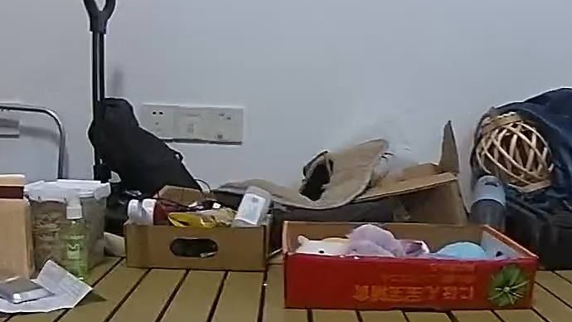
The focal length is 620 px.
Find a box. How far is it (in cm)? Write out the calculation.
Pixel: (317, 281)
Edges: (285, 264), (537, 268)
Apparent size = sqrt((537 - 285)^2 + (268 - 264)^2) = 252 px
Physical size: about 32.3 cm
Distance from the camera = focal length * physical size / apparent size = 620 * 32.3 / 252 = 79.5 cm
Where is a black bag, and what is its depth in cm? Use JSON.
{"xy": [142, 162], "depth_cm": 124.9}
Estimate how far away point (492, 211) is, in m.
1.146
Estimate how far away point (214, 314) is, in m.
0.721
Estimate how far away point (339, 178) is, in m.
1.186
